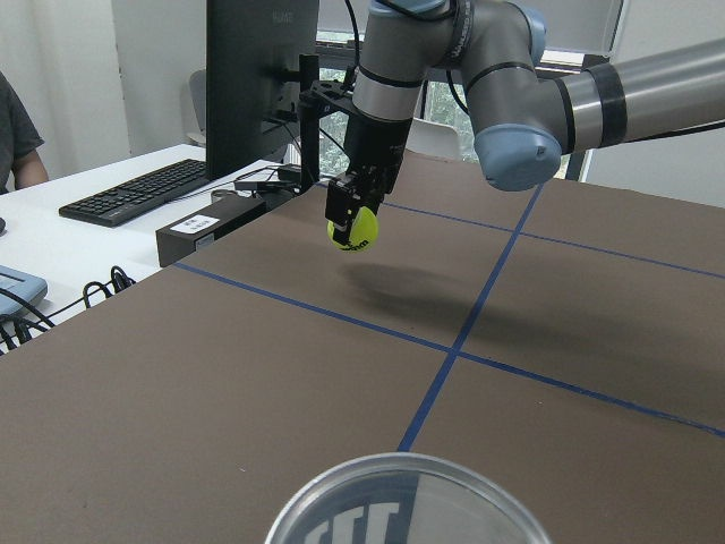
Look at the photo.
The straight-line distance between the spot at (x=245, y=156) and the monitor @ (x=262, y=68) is 16.7 cm.
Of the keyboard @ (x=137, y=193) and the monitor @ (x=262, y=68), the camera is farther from the keyboard.
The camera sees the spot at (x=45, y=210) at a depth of 108.8 cm.
